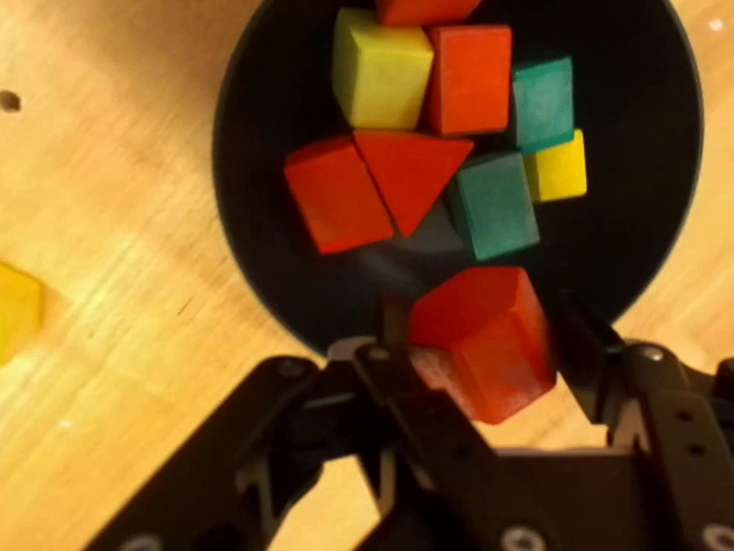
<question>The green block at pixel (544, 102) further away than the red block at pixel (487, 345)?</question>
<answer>yes</answer>
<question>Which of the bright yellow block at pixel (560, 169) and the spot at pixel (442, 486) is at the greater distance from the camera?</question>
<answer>the bright yellow block at pixel (560, 169)</answer>
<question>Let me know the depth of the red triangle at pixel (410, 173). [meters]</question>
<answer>0.217 m</answer>
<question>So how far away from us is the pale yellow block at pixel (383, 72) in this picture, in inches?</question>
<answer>7.9 in</answer>
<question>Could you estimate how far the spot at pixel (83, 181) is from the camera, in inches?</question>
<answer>10.0 in</answer>
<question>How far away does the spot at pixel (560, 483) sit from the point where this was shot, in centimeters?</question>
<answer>8.7 cm</answer>
